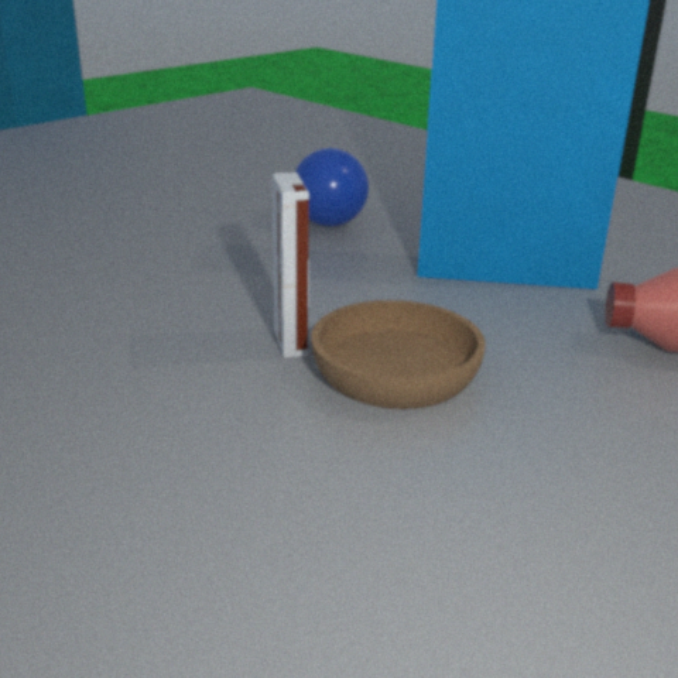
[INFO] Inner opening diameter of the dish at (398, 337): 0.096 metres
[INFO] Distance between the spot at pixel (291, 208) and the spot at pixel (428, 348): 0.127 metres
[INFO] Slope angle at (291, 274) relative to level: 90°
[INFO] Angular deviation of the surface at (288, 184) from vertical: 89°
